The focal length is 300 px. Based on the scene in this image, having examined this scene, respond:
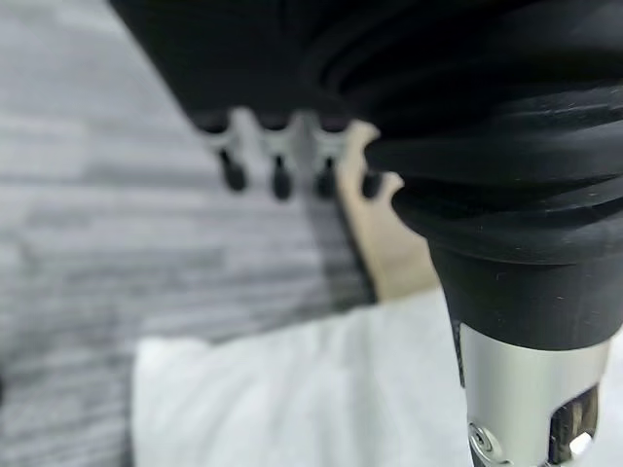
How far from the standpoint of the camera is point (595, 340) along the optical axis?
0.078m

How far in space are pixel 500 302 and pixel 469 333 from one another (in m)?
0.017

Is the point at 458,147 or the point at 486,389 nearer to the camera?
the point at 458,147

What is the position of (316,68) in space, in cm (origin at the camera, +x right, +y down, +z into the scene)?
(0.0, -3.9, 6.6)

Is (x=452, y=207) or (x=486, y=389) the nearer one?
(x=452, y=207)

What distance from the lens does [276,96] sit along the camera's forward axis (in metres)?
0.081

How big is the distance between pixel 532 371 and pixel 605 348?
23mm

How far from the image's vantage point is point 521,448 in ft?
0.323

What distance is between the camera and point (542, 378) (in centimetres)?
7.9

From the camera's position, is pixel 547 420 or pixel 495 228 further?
pixel 547 420

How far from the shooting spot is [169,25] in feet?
0.201

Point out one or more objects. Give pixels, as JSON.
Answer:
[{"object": "white cushion", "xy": [293, 390]}]

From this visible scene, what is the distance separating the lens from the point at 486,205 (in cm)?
6.2

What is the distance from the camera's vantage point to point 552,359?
0.249 ft

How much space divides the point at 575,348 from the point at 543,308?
1.8 cm

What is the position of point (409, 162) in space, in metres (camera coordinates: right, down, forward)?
(0.020, -0.019, 0.067)

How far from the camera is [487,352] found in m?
0.084

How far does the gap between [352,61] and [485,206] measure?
4.0 centimetres
